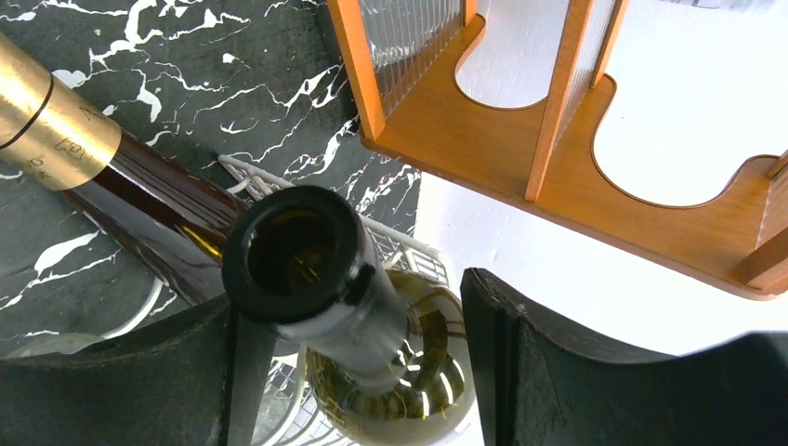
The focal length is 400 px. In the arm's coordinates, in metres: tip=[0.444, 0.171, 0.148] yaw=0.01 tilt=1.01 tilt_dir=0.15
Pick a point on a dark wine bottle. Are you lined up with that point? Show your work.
Dark wine bottle: pixel (165, 213)
Going straight down, the gripper lands at: (218, 198)
Error right in the image ≈ -0.024 m
Error up in the image ≈ 0.009 m (measured parallel to the ground, though from here the point appears below the landing spot)
Image right, in the arm's axes = (cos(yaw), sin(yaw)) = (cos(0.01), sin(0.01)) = (1.000, 0.010)
Image up, in the arm's axes = (-sin(yaw), cos(yaw)) = (-0.010, 1.000)
Move = error right * image right + error up * image up = -0.024 * (1.000, 0.010) + 0.009 * (-0.010, 1.000) = (-0.024, 0.009) m
Target = tip + move = (0.444, 0.171) + (-0.024, 0.009) = (0.420, 0.180) m
Length of the move = sqrt((-0.024)^2 + 0.009^2) = 0.026 m
Lined up (within 0.02 m)? 0.026 >= 0.02, so no
